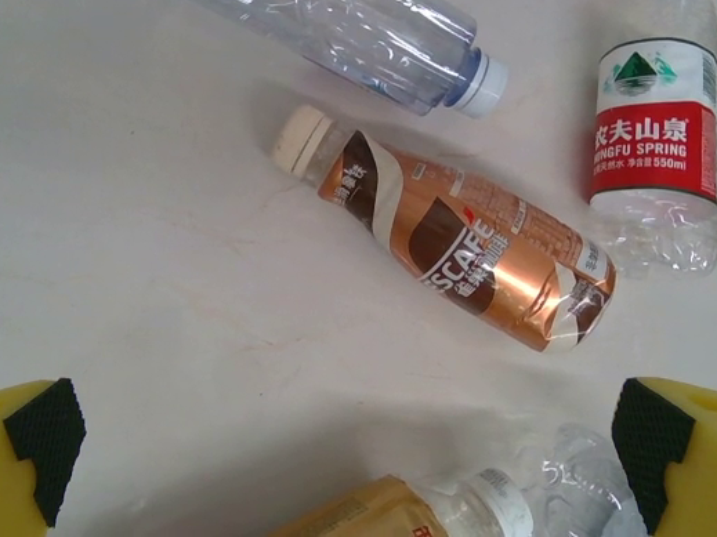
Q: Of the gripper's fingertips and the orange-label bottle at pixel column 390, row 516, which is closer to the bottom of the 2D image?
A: The orange-label bottle at pixel column 390, row 516
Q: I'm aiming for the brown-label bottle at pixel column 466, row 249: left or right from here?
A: Right!
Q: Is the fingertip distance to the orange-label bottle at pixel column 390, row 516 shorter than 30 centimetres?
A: Yep
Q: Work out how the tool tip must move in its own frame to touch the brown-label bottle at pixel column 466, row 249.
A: Right: 5.3 centimetres, then down: 4.6 centimetres, then forward: 13.2 centimetres
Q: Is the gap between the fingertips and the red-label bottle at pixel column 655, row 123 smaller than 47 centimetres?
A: Yep
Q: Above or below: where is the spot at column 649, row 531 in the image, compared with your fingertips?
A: Below
